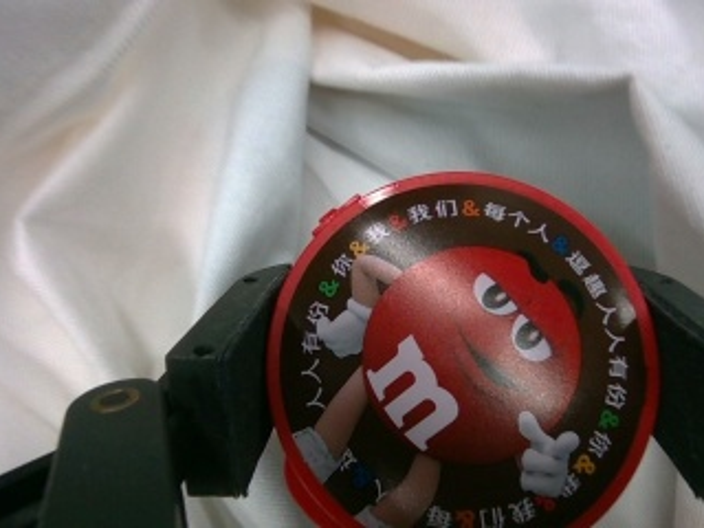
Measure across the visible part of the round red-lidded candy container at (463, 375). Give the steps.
Physical span ≈ 5.5 cm
Edge pixels: (271, 348), (654, 348)
Span in pixels = 654 − 271 = 383 px
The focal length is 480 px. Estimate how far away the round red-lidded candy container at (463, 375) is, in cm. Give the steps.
Distance = focal length × physical span / span in pixels = 480 × 5.5 / 383 = 6.9 cm
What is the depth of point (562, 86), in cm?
11.0
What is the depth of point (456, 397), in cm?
6.6
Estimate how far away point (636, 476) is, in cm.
13.0
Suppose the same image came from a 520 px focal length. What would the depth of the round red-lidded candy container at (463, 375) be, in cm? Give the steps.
Distance = focal length × physical span / span in pixels = 520 × 5.5 / 383 = 7.5 cm
